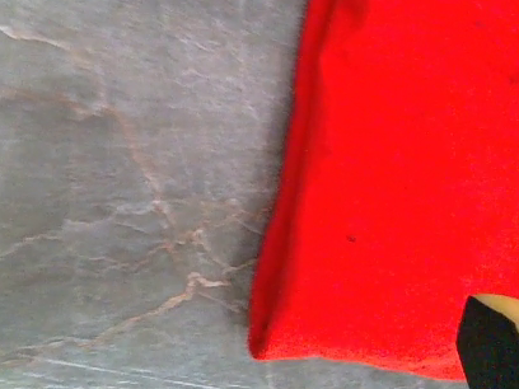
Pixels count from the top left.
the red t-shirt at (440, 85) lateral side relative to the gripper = right
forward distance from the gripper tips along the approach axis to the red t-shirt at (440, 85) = 10 cm
